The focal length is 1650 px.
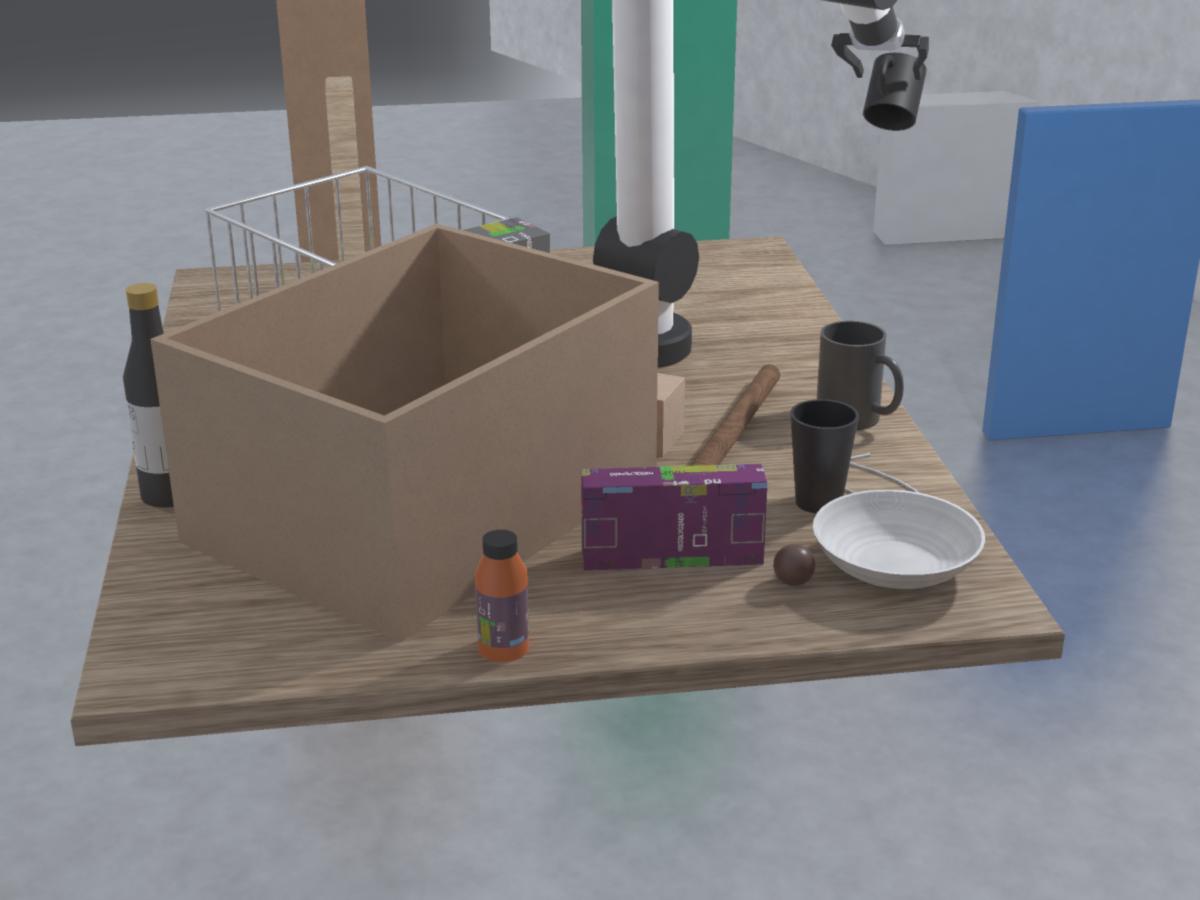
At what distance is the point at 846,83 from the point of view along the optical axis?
5.204 metres

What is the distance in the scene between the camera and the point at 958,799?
2552 millimetres

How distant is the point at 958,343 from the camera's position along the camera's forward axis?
4119mm

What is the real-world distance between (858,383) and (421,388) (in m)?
0.491

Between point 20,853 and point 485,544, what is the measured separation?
138.5 cm

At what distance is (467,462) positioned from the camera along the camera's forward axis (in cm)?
149.2

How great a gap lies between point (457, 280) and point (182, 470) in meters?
0.398

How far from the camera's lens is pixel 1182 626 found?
9.776 ft

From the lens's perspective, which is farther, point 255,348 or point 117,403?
point 117,403

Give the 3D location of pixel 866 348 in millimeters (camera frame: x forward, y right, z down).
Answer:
(1815, 293, -112)

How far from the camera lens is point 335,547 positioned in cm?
149.1

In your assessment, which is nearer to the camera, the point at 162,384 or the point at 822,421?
the point at 162,384

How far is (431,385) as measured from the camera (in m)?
1.883

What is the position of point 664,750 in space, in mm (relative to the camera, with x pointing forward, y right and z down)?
(2664, 104, 485)

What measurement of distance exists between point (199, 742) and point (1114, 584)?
1.689 m

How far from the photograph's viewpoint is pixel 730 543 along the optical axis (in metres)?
1.588

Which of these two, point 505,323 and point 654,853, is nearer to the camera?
point 505,323

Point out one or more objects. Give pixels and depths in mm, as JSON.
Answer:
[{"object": "cup", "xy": [821, 450], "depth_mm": 1649}, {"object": "mug", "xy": [893, 92], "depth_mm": 2321}]
